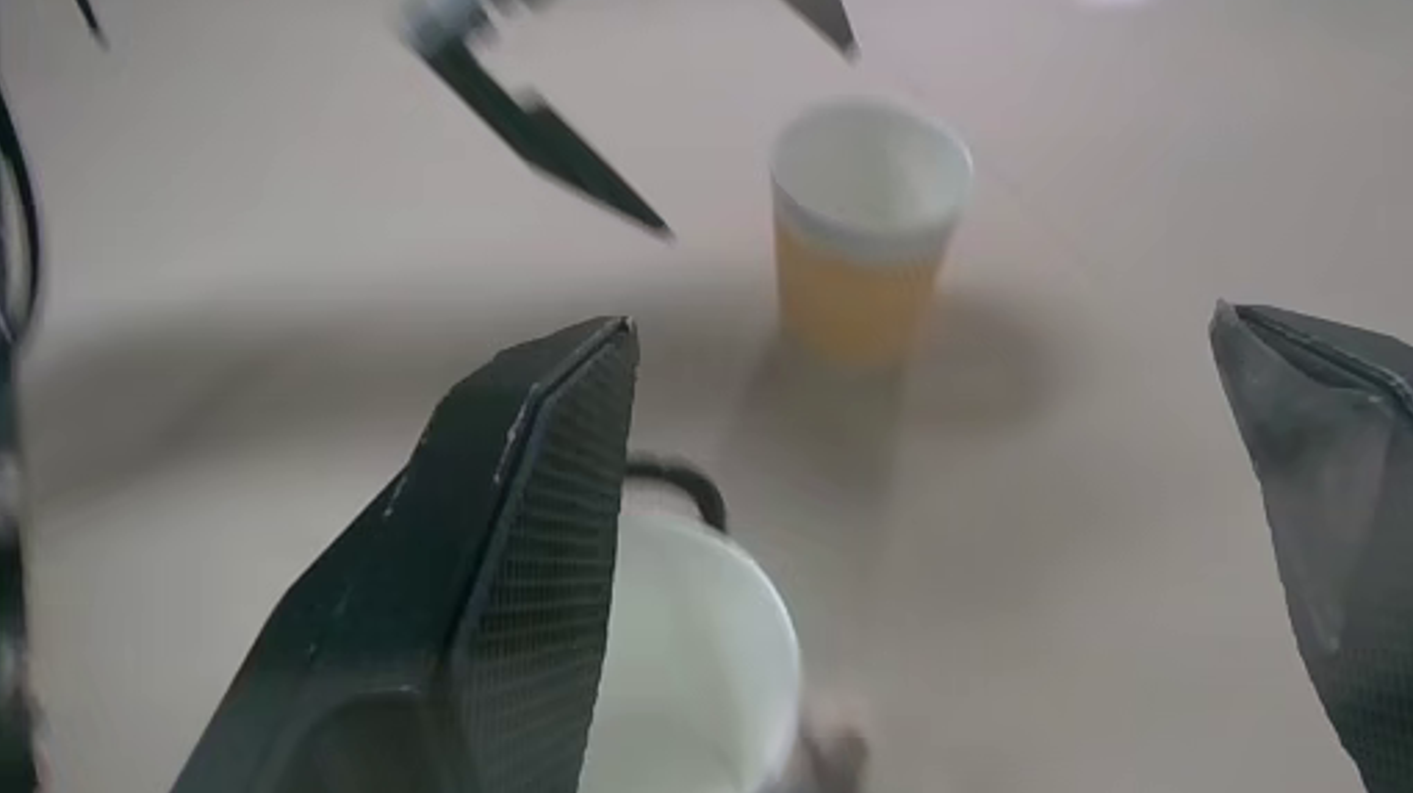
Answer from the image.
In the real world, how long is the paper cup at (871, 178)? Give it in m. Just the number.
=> 0.093
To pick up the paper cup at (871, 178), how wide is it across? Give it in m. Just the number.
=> 0.059
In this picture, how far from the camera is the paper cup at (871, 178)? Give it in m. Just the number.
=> 0.385
